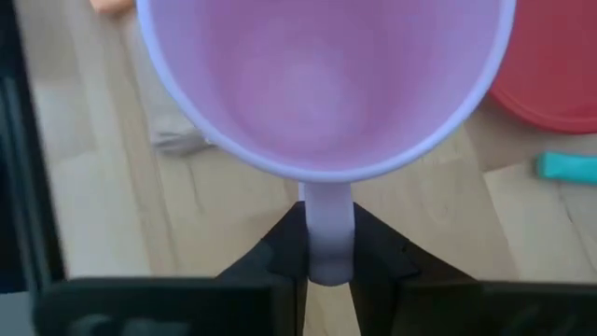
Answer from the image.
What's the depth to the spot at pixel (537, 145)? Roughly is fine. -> 0.21 m
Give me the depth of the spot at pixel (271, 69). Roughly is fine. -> 0.14 m
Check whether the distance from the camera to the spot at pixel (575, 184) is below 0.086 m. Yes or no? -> no
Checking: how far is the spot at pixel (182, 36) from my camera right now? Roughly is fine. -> 0.08 m
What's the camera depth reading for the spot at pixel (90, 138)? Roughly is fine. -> 0.24 m
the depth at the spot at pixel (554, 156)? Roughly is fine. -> 0.20 m
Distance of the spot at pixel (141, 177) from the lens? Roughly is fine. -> 0.23 m
